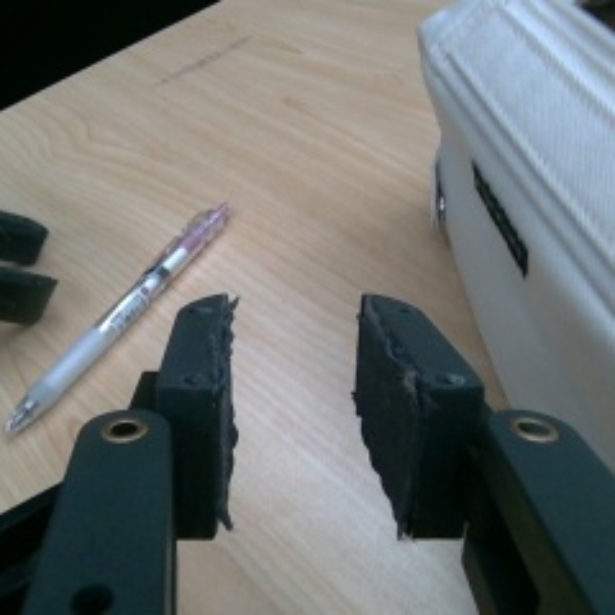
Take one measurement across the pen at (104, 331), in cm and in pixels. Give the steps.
Real size: about 14.6 cm
Edges: (7, 432), (228, 204)
Apparent size = sqrt((228 - 7)^2 + (432 - 204)^2) = 318 px
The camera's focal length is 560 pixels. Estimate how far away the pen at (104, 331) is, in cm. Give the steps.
Depth = focal length * real size / apparent size = 560 * 14.6 / 318 = 25.7 cm
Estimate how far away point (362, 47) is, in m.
0.390
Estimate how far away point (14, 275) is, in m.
0.233
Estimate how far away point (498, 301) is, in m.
0.189
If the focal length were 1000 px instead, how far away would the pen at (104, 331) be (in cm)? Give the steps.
Depth = focal length * real size / apparent size = 1000 * 14.6 / 318 = 45.9 cm
